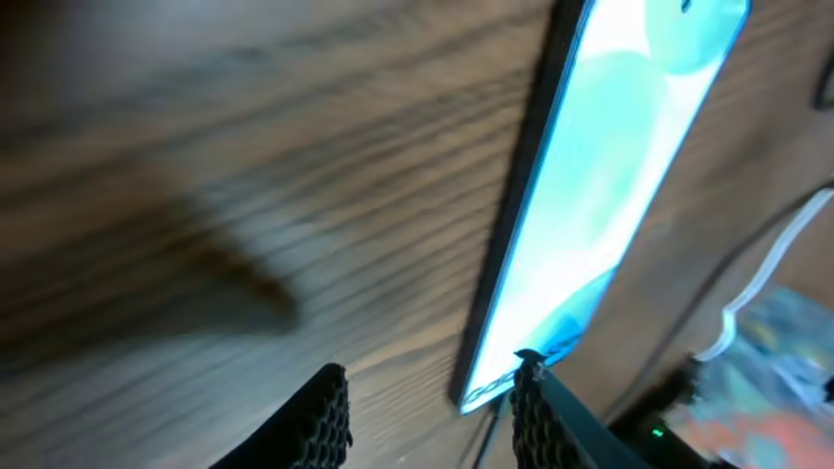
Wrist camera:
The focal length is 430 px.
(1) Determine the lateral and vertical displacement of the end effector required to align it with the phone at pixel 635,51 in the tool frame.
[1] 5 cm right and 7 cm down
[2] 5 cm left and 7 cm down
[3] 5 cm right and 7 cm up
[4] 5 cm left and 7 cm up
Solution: 3
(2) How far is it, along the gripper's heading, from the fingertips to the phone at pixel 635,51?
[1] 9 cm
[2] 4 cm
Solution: 2
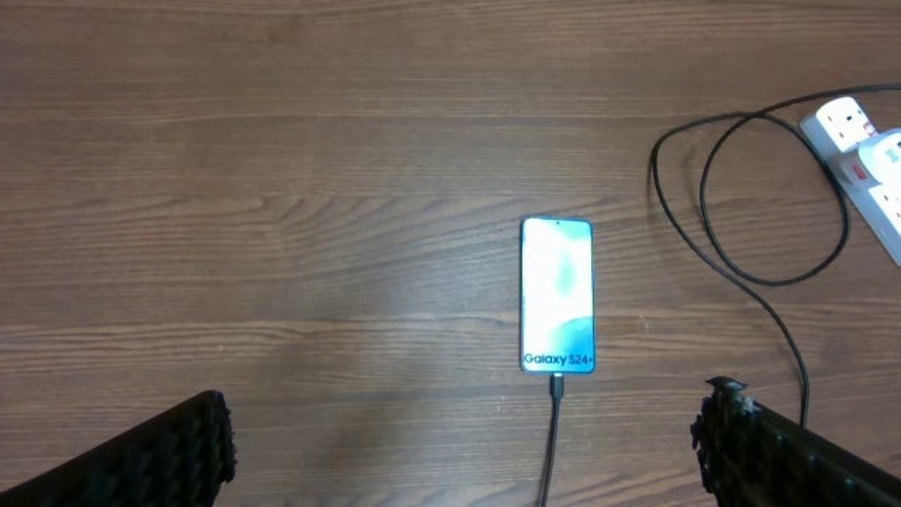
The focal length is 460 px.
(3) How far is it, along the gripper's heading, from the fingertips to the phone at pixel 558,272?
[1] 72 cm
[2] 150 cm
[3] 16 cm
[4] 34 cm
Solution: 4
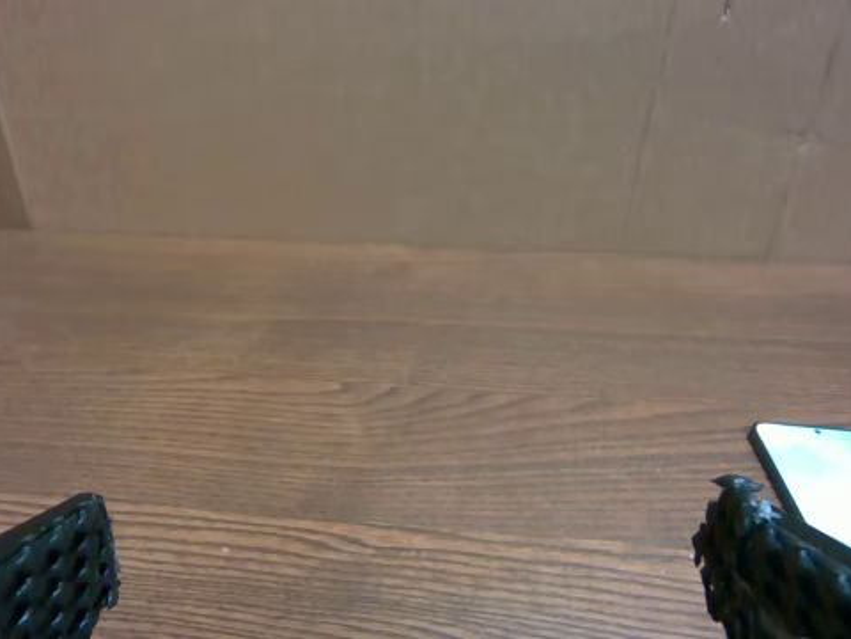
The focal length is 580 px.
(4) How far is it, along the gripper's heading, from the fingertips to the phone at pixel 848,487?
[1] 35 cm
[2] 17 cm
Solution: 2
